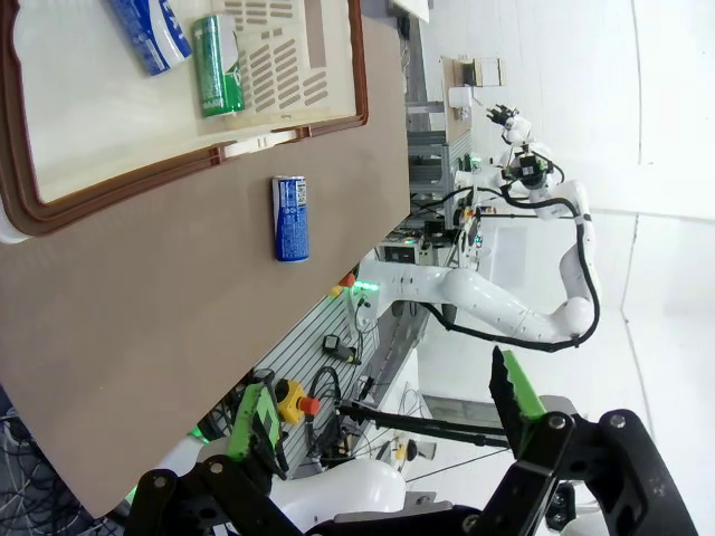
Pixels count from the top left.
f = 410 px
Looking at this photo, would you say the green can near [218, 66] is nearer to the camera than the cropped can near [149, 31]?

Nope

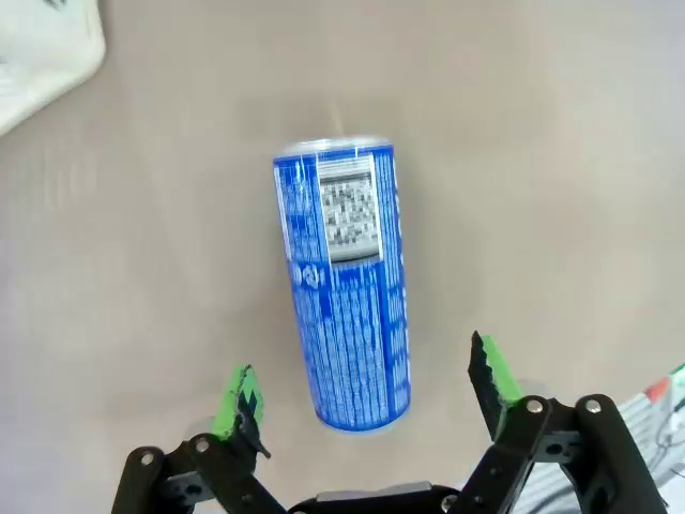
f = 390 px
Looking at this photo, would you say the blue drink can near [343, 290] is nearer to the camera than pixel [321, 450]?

Yep

